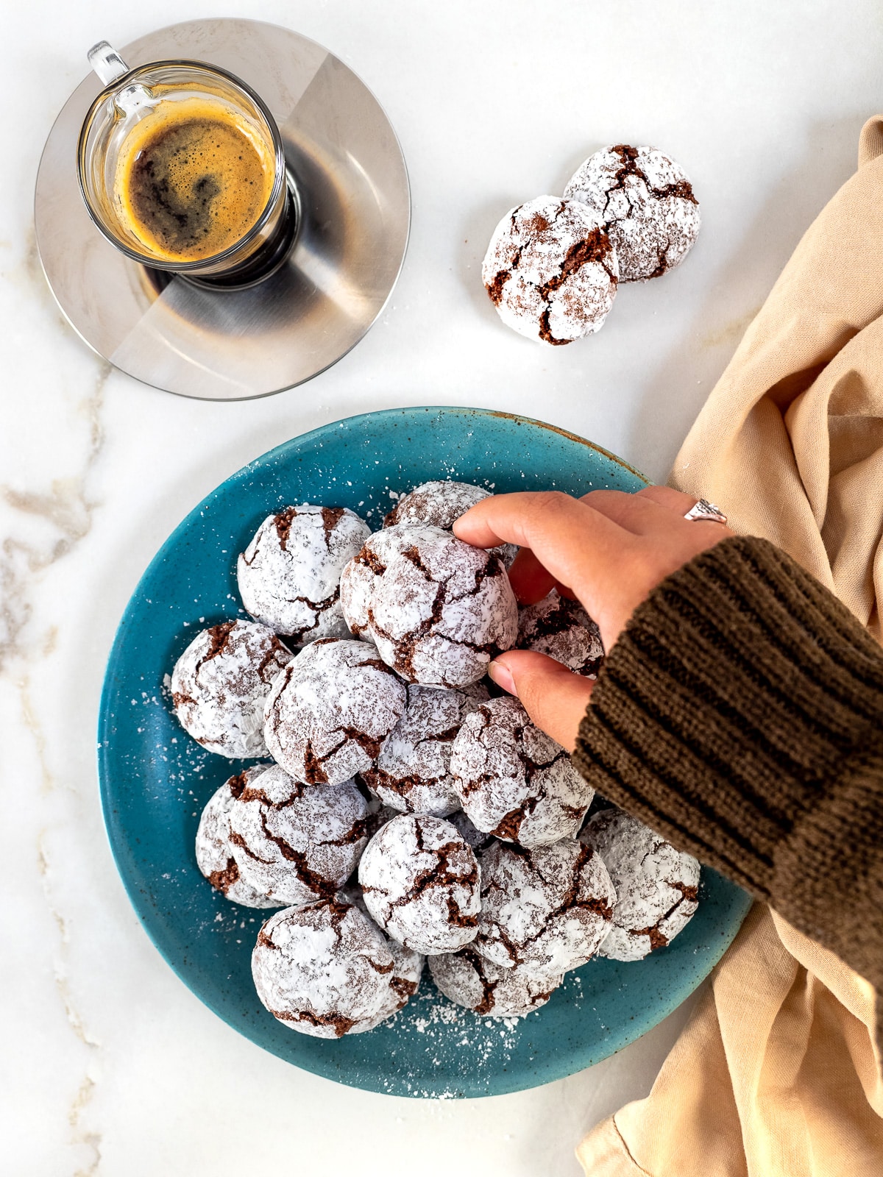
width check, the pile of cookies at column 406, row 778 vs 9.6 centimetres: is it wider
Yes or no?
Yes.
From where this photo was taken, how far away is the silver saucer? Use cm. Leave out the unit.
44.5
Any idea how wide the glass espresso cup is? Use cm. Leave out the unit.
7.4
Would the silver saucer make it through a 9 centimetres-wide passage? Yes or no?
No.
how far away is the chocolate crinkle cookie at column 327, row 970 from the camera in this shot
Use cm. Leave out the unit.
38.7
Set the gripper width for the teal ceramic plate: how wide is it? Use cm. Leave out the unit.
23.5
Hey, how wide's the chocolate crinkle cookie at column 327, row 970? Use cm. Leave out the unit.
5.2
